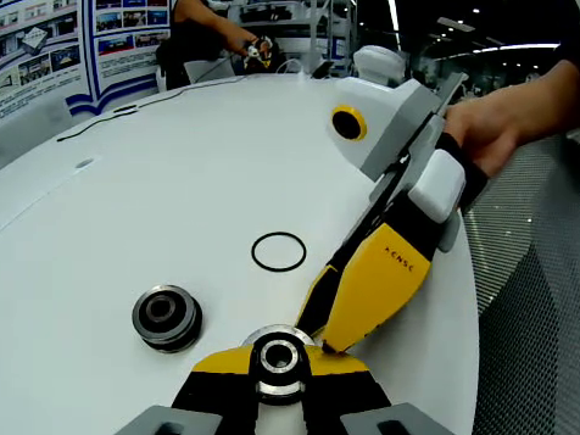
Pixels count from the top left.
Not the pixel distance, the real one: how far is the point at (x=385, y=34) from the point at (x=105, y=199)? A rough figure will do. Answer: approx. 6466 millimeters
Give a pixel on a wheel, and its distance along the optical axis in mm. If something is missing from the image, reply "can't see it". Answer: (x=282, y=363), 118 millimeters
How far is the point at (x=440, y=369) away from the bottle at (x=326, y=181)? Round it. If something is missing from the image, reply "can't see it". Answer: can't see it
